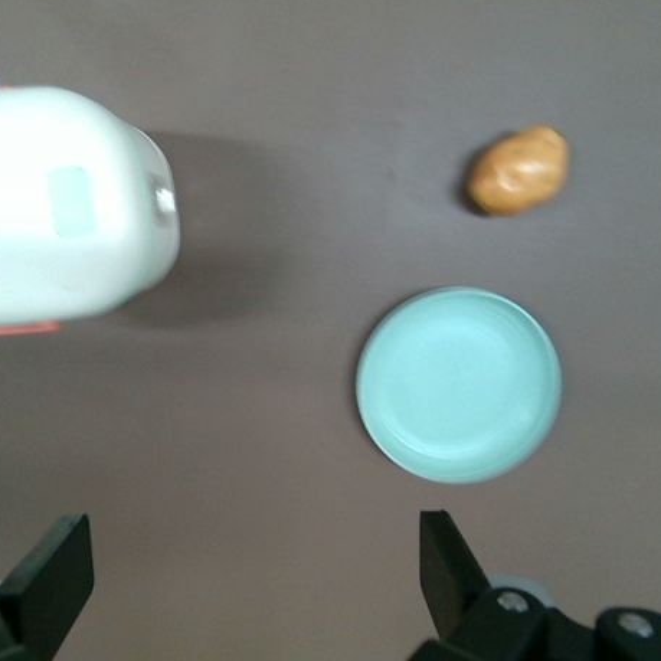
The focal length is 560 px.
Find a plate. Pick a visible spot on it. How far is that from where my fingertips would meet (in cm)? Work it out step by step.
Where the fingertips would meet: at (261, 507), depth ~ 15.5 cm
Plate: at (457, 372), depth ~ 56.0 cm
Ahead = object depth - fingertip depth = 56.0 - 15.5 = 40.5 cm
Right of the fingertips ~ 17.3 cm
Down from the fingertips ~ 0.3 cm
Straight-line distance = sqrt(ahead**2 + right**2 + down**2) = sqrt(40.5**2 + 17.3**2 + 0.3**2) = 44.0 cm
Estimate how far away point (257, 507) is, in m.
0.599
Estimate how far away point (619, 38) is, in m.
0.512
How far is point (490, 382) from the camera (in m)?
0.562
